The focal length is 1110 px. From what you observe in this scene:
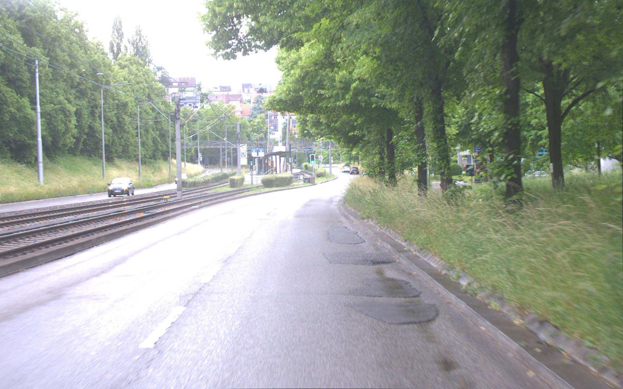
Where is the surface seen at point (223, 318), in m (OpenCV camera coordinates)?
(-0.92, 1.36, 11.84)

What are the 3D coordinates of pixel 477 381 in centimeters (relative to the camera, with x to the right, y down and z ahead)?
(129, 146, 855)

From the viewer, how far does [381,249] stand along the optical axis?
76.5ft

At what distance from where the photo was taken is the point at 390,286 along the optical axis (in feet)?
51.2

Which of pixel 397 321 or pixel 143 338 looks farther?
pixel 397 321

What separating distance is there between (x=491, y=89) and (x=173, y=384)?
12.8 m

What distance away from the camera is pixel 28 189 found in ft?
249

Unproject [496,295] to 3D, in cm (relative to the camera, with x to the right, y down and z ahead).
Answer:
(210, 117, 1252)

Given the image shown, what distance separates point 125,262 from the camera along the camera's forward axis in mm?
19768

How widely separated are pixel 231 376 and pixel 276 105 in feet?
109

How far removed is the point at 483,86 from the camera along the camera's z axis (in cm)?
2009

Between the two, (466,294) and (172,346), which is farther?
(466,294)

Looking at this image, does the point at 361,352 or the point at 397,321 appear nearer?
the point at 361,352

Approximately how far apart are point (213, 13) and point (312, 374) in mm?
16517

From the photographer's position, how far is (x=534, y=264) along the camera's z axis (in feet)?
38.0

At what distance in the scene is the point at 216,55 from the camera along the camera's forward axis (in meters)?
24.4

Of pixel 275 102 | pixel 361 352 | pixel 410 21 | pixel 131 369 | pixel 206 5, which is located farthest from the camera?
pixel 275 102

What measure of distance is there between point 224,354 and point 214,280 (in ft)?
21.7

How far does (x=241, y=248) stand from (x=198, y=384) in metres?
15.1

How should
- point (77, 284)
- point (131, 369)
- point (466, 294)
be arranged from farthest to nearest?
point (77, 284) > point (466, 294) > point (131, 369)

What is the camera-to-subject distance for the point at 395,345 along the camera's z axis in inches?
398

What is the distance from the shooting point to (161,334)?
1064cm

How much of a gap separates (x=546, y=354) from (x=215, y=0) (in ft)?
55.8
